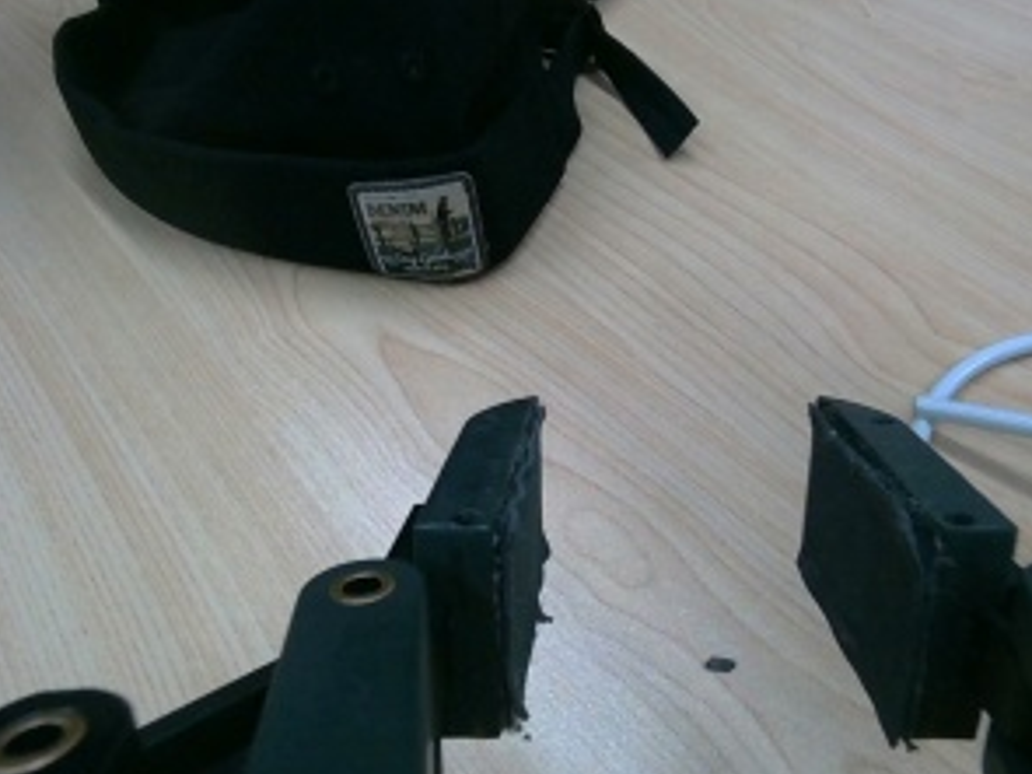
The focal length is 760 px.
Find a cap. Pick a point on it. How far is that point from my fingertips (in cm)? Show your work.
Where the fingertips would meet: pixel (671, 453), depth ≈ 11.2 cm
Cap: pixel (309, 148), depth ≈ 21.3 cm
Forward = object depth − fingertip depth = 21.3 − 11.2 = 10.1 cm
Right of the fingertips ≈ -9.4 cm
Down from the fingertips ≈ -8.0 cm
Straight-line distance = √(forward² + right² + down²) = √(10.1² + (-9.4)² + (-8.0)²) = 15.9 cm
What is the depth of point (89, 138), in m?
0.230
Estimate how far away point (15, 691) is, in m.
0.147
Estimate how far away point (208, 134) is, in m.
0.216
